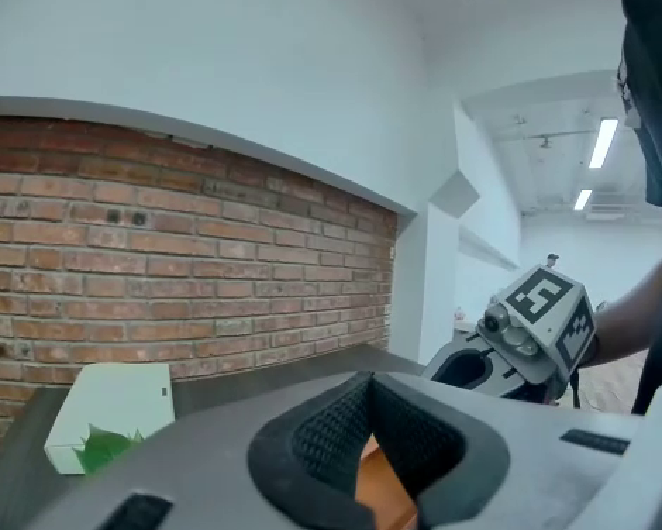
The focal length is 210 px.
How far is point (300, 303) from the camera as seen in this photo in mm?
804

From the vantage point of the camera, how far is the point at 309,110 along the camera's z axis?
0.62 metres

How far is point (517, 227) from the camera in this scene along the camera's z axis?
335.1 centimetres

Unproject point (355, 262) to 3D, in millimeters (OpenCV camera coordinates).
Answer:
(111, -10, 968)

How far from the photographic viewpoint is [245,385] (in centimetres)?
58.0

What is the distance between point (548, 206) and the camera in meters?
2.96

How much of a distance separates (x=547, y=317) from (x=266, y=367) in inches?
30.87

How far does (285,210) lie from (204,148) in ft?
1.07

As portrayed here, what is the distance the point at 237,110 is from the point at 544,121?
315.1cm

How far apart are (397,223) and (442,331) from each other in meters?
0.70

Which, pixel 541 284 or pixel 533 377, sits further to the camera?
pixel 541 284

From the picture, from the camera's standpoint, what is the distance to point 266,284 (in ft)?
2.38

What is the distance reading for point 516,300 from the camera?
158 mm

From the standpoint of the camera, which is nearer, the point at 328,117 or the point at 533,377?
the point at 533,377

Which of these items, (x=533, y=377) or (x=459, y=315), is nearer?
(x=533, y=377)

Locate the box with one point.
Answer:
(385, 502)

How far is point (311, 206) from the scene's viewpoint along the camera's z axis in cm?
81.9

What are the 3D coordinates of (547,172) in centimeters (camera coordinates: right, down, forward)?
(353.9, -162.7, 229.4)
